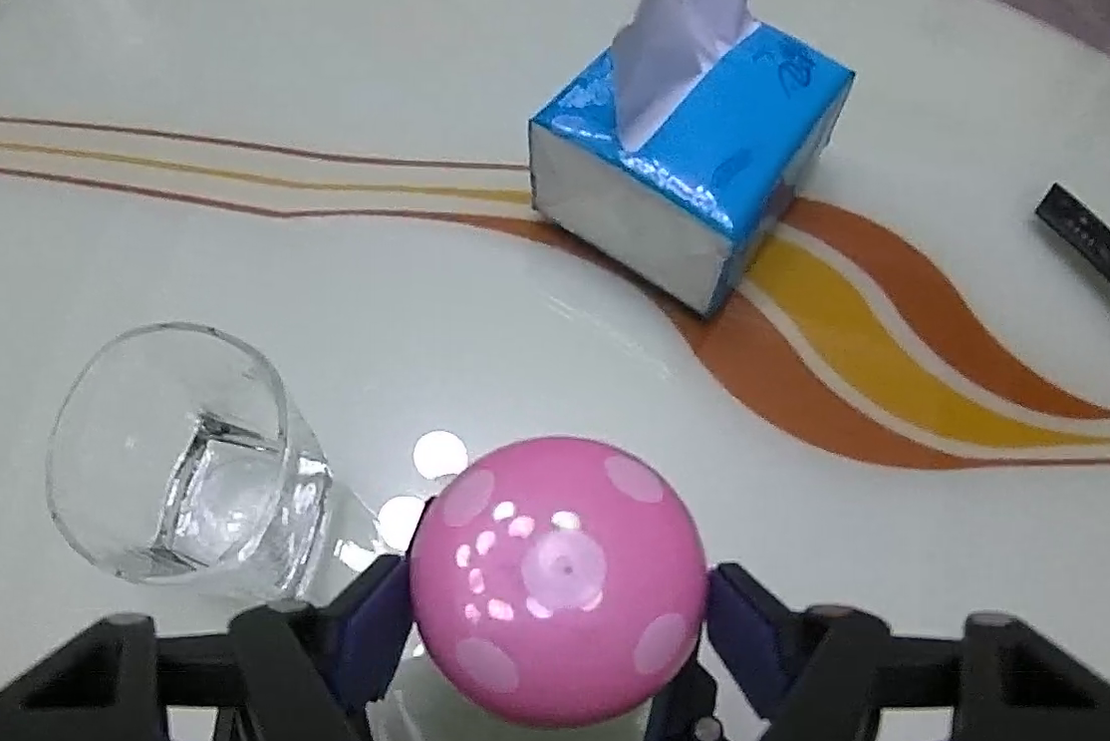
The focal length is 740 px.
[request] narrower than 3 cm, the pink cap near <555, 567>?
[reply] no
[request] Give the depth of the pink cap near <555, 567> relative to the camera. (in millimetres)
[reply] 125
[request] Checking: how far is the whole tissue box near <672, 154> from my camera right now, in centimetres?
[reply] 27.3
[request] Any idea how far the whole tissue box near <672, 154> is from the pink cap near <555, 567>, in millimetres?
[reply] 199
